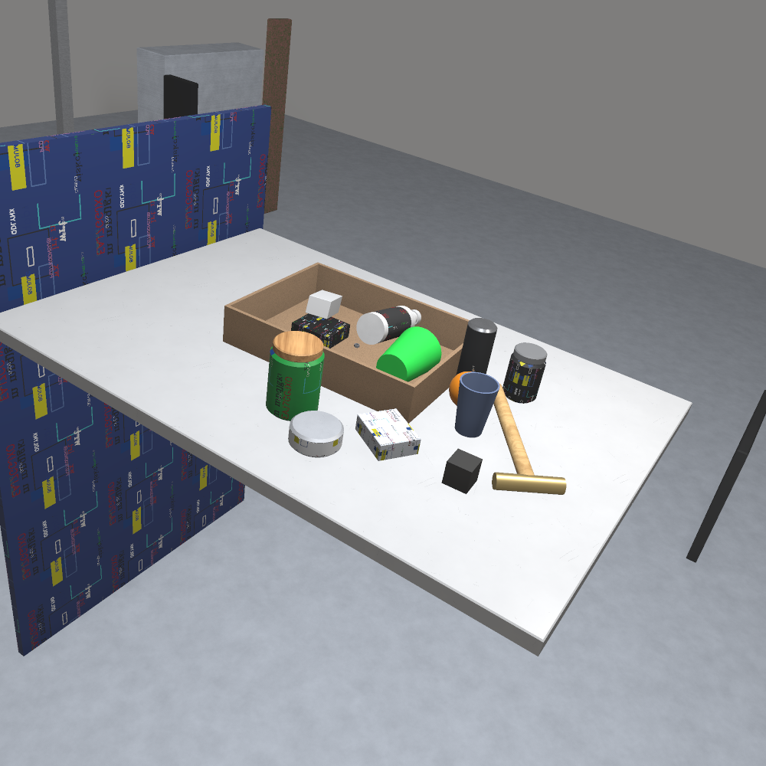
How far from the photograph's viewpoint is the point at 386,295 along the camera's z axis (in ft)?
5.189

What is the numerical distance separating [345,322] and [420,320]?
0.485 feet

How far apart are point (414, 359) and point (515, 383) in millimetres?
193

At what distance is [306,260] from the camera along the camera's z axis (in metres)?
1.834

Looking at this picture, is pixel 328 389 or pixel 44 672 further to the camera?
pixel 44 672

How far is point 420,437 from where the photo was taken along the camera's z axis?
4.197 feet

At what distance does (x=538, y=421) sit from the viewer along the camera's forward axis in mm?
1376

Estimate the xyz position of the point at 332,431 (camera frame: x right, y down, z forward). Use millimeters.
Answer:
(-79, 75, 1197)

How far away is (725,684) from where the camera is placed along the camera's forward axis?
2097mm

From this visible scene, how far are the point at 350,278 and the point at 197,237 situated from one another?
0.418 metres

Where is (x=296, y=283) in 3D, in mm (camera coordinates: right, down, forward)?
(-178, -203, 1589)

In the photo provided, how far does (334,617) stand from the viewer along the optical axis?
2.097m

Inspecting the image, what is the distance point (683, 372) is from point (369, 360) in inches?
103.19

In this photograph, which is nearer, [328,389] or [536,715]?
[328,389]

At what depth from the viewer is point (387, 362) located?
4.446ft

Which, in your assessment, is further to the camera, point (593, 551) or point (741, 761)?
point (741, 761)

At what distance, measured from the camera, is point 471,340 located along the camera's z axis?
53.85 inches
